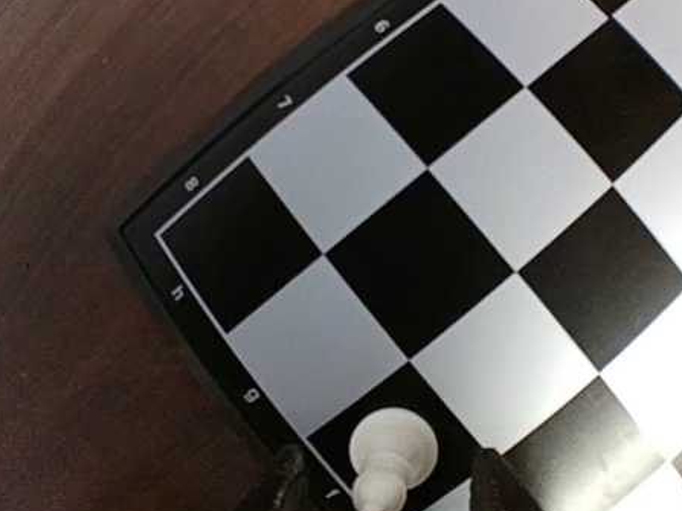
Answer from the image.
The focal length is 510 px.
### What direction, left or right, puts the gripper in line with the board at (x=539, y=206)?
right

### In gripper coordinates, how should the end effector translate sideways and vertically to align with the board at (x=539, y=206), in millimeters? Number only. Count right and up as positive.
[34, 39]

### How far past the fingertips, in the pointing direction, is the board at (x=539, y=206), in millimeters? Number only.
42

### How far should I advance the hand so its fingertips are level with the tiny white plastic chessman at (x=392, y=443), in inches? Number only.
0.3

